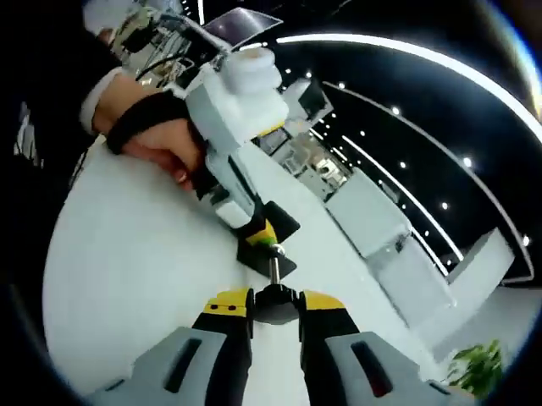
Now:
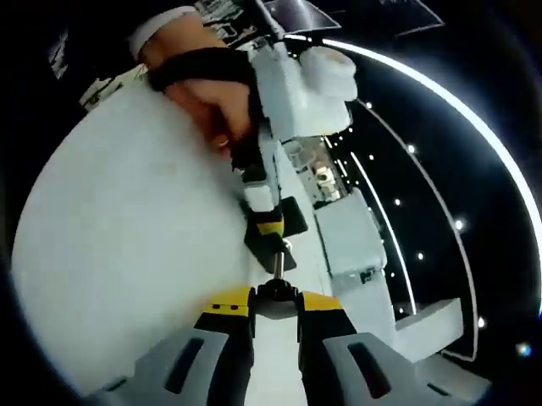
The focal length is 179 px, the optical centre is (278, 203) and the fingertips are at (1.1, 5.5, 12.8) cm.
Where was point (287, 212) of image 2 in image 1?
[272, 218]
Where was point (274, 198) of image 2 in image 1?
[248, 209]
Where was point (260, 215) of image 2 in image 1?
[243, 229]
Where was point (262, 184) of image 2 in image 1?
[228, 201]
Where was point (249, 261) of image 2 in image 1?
[246, 274]
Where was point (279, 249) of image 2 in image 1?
[271, 255]
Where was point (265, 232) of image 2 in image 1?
[254, 243]
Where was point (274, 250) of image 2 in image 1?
[268, 257]
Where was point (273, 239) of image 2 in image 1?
[261, 248]
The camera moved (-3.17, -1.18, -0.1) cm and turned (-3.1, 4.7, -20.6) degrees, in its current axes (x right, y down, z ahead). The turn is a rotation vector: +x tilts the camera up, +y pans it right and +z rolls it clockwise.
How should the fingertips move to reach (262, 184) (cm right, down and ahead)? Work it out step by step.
In image 1: (228, 201)
Lens distortion: small
Corrected for the turn = (228, 201) rotated by (3.1, -4.7, 20.6) degrees = (218, 171)
Shift in x = 218 - 262 = -44 px
Pixels from centre = 218 - 278 = -60 px
Depth = (focal length * move right - pixels from centre * move ahead) / shift = (179 * (-3.17) - (-60) * (-0.1)) / (-44) = (-567.43 - 6) / (-44) = -573.43 / (-44) = 13.0 cm
Right of the camera = (x - centre x) * depth / focal length = (262 - 278) * 13.0 / 179 = -1.2 cm
Down from the camera = (y - centre y) * depth / focal length = (184 - 203) * 13.0 / 179 = -1.4 cm
From the fingertips = (right, down, depth) - fingertips = (-1.2, -1.4, 13.0) - (1.1, 5.5, 12.8) = (-2.3, -6.9, 0.2) cm
If I closed now, would that point be between the fingertips? no
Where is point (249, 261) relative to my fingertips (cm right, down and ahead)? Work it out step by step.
In image 1: (246, 274)
Lens distortion: small
Corrected for the turn = (246, 274) rotated by (3.1, -4.7, 20.6) degrees = (210, 246)
Shift in x = 210 - 249 = -39 px
Pixels from centre = 210 - 278 = -68 px
Depth = (focal length * move right - pixels from centre * move ahead) / shift = (179 * (-3.17) - (-68) * (-0.1)) / (-39) = (-567.43 - 6.8) / (-39) = -574.23 / (-39) = 14.7 cm
Right of the camera: about -2.5 cm
Down from the camera: about 5.0 cm
From the fingertips = (right, down, depth) - fingertips = (-2.5, 5.0, 14.7) - (1.1, 5.5, 12.8) = (-3.6, -0.5, 1.9) cm
If I closed now, would that point be between the fingertips? no
